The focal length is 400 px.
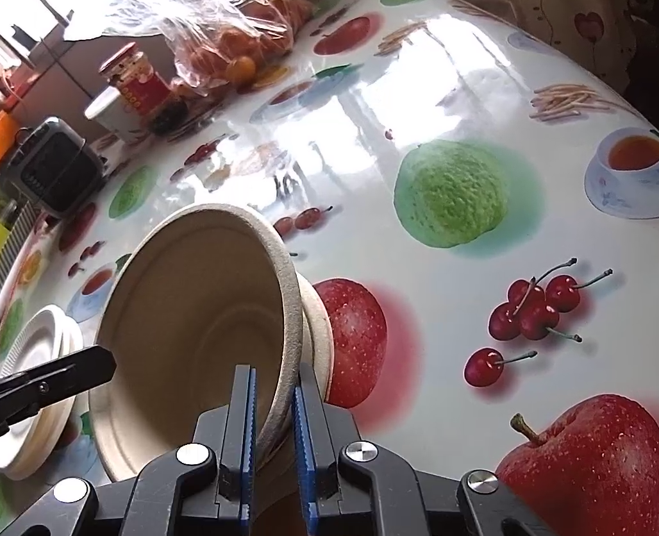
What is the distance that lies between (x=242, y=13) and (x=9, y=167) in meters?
0.40

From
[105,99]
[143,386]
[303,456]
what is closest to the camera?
[303,456]

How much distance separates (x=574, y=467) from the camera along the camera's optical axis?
0.401ft

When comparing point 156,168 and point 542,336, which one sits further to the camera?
point 156,168

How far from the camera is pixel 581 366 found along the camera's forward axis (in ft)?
0.47

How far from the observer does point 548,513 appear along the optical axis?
11.7 cm

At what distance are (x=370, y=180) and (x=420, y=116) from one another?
70mm

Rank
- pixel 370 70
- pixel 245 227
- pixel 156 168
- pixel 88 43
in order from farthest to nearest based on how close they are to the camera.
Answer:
1. pixel 88 43
2. pixel 156 168
3. pixel 370 70
4. pixel 245 227

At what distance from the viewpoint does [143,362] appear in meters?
0.18

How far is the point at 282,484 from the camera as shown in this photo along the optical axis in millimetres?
170

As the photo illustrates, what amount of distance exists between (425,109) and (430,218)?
0.357ft

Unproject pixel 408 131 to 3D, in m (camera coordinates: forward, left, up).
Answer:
(0.275, -0.060, 0.099)

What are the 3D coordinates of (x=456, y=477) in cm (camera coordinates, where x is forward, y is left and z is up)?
(14.4, -5.6, -8.7)

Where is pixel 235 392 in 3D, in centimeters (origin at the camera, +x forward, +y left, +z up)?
(10.1, 2.5, -3.4)

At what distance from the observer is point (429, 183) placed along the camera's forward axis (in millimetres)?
240

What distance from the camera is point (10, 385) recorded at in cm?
11.4

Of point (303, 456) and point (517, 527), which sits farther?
point (303, 456)

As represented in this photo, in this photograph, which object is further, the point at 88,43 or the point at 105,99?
the point at 88,43

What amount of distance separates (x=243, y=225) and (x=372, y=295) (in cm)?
9.0

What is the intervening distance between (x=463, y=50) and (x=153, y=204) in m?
0.34

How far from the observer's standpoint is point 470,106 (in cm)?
25.8

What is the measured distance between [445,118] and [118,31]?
19.40 inches

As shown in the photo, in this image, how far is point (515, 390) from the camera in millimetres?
154
